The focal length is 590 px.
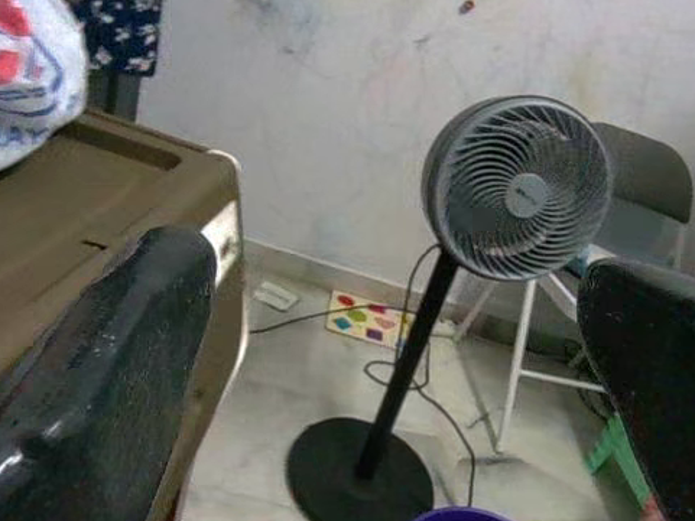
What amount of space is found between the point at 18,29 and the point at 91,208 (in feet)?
0.374

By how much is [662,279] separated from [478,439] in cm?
140.9

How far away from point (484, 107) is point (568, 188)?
0.180 m

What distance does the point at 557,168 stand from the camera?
0.819 meters

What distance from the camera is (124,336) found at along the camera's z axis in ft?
0.218

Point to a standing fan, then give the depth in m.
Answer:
[513, 192], 0.801 m

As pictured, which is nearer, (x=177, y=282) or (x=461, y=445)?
(x=177, y=282)

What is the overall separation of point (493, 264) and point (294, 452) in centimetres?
60.1

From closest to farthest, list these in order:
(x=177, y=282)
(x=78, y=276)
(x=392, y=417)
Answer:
(x=177, y=282)
(x=78, y=276)
(x=392, y=417)

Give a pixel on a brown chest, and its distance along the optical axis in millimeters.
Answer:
(25, 217), 357 millimeters

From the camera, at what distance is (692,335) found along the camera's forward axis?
0.072m

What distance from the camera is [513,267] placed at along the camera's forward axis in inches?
33.39

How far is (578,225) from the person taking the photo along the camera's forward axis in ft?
2.813

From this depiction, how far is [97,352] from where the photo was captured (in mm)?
64

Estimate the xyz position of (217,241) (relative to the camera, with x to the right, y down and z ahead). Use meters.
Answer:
(-0.104, -0.016, 0.468)

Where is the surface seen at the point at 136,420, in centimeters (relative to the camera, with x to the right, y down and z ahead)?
(-2.5, 1.9, 7.0)

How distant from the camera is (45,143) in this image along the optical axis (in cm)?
46.2

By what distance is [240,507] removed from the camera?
1077 mm

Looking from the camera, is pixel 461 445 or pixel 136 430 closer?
pixel 136 430
